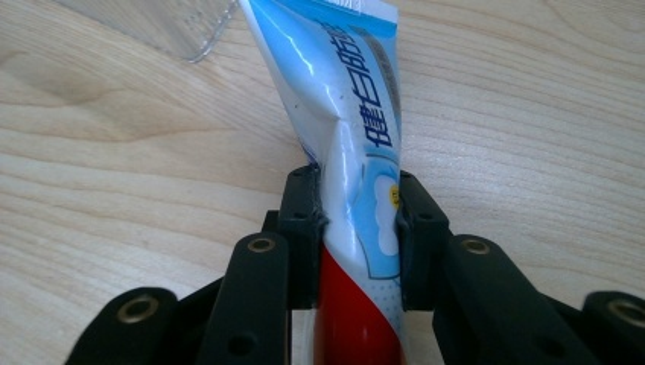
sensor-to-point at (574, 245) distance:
4.5 inches.
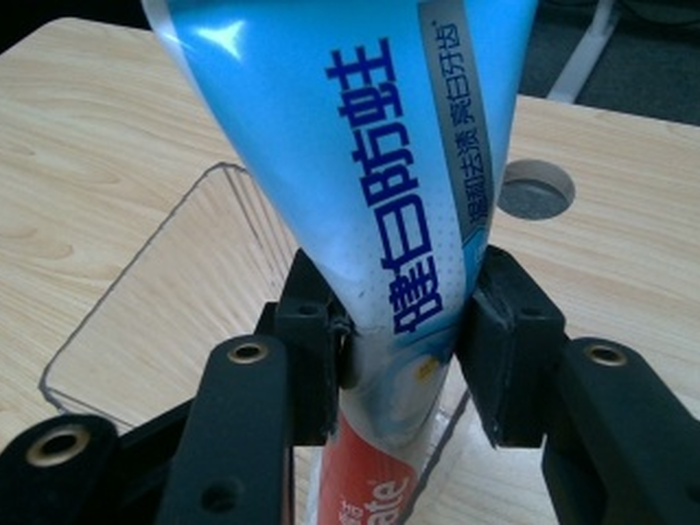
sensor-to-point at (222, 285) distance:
7.4 inches.
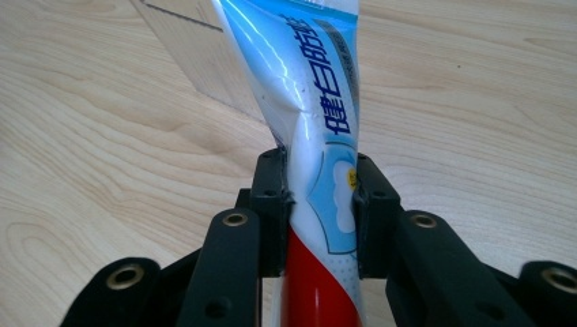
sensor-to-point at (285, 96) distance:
3.4 inches.
